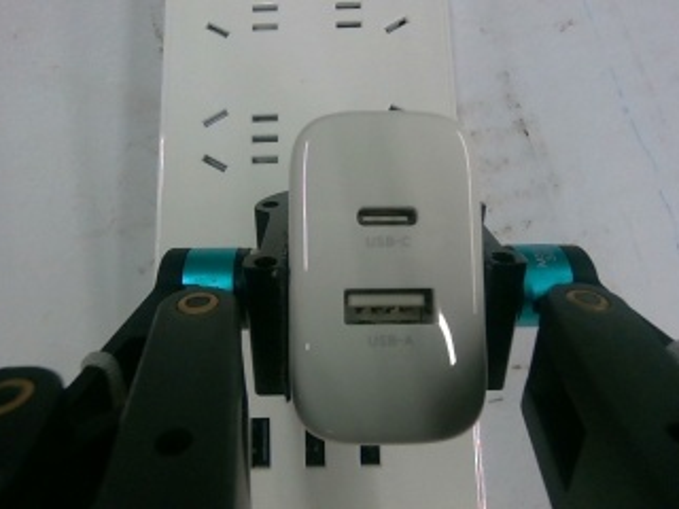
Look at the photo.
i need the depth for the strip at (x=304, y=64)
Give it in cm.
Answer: 13.6 cm.
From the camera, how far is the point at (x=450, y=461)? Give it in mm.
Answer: 117 mm.
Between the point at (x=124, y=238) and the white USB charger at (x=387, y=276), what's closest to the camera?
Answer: The white USB charger at (x=387, y=276).
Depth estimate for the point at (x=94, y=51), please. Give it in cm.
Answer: 16.7 cm.
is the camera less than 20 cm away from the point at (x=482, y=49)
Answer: Yes.
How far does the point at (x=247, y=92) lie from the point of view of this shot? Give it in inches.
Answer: 5.3 in.
